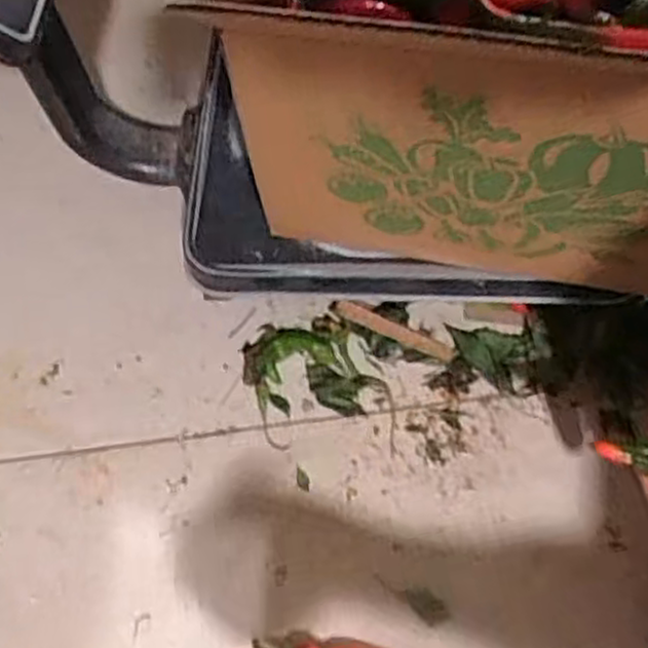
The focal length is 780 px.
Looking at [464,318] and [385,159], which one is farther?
[464,318]

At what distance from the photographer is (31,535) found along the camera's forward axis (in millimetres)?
576

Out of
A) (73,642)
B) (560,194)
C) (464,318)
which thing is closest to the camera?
(560,194)

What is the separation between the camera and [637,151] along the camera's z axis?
15.51 inches

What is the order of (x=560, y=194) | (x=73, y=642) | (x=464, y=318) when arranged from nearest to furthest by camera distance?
(x=560, y=194)
(x=73, y=642)
(x=464, y=318)

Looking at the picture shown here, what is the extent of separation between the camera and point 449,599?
0.555m

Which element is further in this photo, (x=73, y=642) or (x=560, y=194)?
(x=73, y=642)

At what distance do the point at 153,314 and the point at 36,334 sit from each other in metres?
0.097

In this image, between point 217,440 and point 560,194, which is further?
point 217,440

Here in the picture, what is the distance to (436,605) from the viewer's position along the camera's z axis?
1.816 feet

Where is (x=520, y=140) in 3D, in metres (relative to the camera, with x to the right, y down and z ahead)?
(0.103, -0.099, 0.404)

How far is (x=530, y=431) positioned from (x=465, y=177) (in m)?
0.229

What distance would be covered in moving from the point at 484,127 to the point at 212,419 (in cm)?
31.7

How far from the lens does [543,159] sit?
0.415m

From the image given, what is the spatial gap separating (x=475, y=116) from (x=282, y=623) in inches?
13.92

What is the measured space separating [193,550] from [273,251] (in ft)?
0.703

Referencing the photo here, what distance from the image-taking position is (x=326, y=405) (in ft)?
1.985

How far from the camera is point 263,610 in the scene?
1.813ft

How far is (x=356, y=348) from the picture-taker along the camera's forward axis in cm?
61.6

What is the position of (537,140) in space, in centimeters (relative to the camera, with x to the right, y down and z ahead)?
(11.1, -9.8, 40.1)

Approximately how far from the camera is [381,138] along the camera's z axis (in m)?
0.427

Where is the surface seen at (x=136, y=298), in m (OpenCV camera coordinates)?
(-0.156, -0.025, 0.644)
